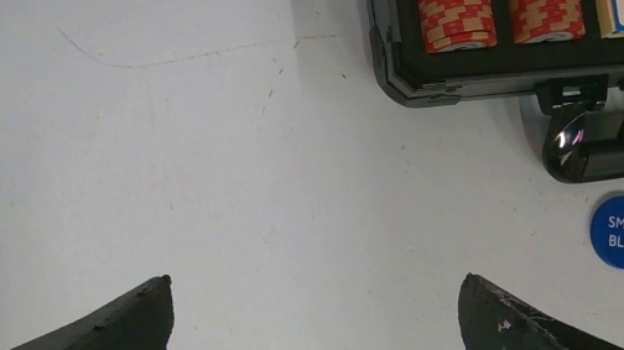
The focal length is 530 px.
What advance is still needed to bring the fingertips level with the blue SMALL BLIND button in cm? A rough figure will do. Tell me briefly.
Close to 14cm.

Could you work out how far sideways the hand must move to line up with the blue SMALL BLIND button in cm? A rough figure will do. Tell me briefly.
20cm right or so.

